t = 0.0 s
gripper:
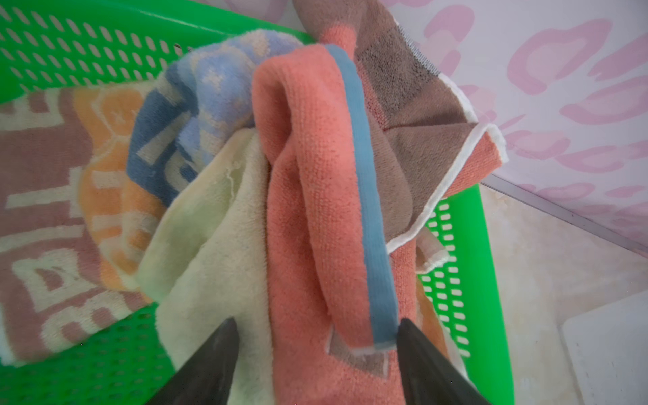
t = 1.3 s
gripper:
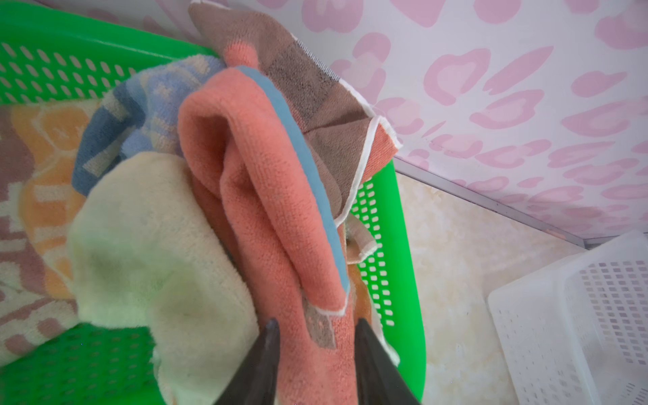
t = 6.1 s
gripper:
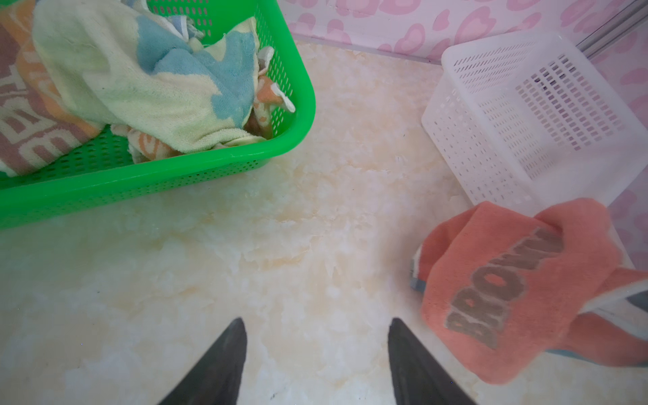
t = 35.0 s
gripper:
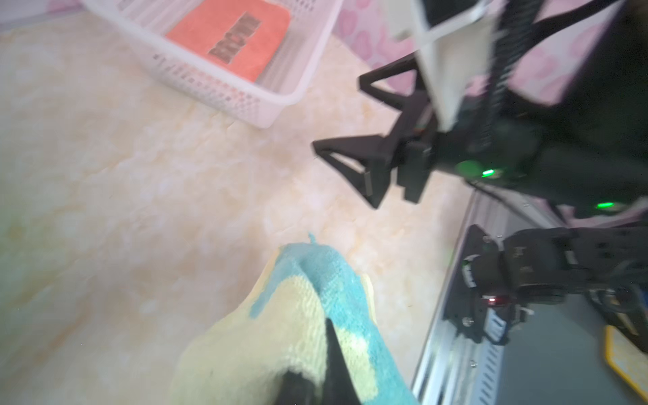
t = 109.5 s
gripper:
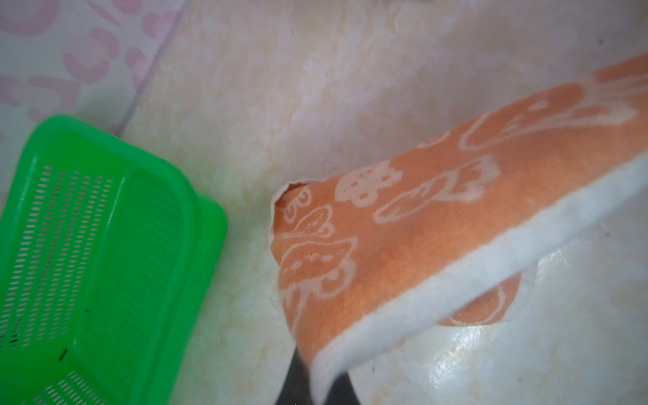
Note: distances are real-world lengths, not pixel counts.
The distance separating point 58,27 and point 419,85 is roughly 0.427 m.
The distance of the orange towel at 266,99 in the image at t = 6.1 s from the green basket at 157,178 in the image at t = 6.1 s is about 0.121 m.
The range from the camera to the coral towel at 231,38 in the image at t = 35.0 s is 0.399 m.
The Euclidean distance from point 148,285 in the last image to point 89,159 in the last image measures 0.175 m.
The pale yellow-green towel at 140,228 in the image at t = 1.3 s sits 0.097 m from the camera.
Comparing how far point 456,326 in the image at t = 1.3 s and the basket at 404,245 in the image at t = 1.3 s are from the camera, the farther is point 456,326 in the image at t = 1.3 s.
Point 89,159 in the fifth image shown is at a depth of 0.299 m.
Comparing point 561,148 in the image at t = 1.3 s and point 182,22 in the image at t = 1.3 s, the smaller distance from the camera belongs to point 182,22 in the image at t = 1.3 s.
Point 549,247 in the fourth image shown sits 0.292 m from the camera.
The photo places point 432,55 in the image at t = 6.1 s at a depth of 0.491 m.
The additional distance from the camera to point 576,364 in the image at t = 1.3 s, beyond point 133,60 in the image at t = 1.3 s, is 0.079 m.
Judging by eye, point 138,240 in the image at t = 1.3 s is 0.097 m from the camera.
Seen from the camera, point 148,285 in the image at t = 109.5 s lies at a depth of 0.323 m.
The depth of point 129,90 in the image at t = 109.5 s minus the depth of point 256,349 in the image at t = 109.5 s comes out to 0.085 m.
